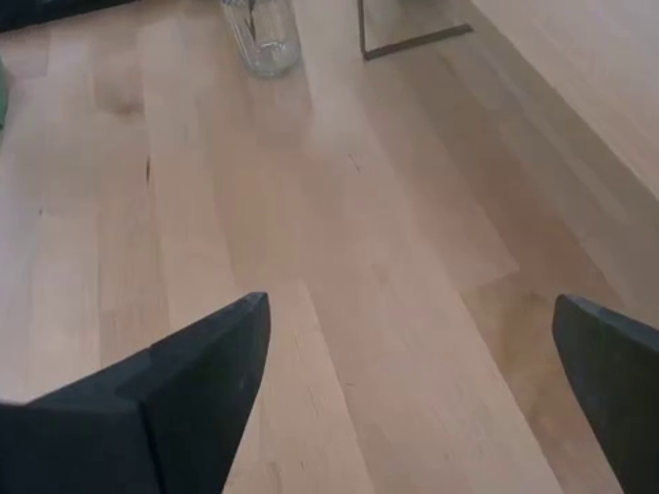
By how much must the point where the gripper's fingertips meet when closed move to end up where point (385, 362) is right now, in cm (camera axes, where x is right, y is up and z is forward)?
(1.6, -5.4, 16.7)

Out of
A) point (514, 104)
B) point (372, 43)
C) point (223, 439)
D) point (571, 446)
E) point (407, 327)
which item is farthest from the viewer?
point (372, 43)

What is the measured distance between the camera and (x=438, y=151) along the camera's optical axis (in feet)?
1.194

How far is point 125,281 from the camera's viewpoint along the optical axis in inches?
13.14

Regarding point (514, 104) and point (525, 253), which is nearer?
point (525, 253)

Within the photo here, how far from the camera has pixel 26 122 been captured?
44.8 centimetres

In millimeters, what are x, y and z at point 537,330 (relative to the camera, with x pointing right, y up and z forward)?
(134, -53, 272)

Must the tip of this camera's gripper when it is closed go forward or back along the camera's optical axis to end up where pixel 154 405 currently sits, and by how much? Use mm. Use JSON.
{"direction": "back", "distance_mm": 40}

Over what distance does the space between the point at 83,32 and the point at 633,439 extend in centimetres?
62.9

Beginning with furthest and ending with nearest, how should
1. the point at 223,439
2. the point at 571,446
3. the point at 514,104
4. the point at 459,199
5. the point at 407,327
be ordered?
the point at 514,104 > the point at 459,199 > the point at 407,327 > the point at 571,446 > the point at 223,439

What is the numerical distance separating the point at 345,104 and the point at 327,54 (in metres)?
0.081

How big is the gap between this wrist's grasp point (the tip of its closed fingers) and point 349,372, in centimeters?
17.8

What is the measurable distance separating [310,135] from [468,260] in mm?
179

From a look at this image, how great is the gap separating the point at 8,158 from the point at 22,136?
0.028 metres

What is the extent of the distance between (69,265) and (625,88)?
0.374 m

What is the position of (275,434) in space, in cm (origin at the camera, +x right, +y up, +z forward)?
(-3.1, -11.0, 26.2)

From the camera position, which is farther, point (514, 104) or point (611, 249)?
point (514, 104)

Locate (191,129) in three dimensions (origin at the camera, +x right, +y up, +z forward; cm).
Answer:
(-12.4, 10.7, 41.5)

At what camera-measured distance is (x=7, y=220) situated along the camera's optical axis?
38.3 centimetres

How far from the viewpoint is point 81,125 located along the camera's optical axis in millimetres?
436

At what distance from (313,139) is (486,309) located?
0.208 m

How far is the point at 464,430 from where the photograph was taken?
0.812ft

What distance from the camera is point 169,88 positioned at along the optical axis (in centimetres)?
45.2

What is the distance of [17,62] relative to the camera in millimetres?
508

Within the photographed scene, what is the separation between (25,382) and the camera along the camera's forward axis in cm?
30.2

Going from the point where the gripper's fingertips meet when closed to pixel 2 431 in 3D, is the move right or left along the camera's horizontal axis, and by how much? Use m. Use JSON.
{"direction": "left", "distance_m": 0.052}
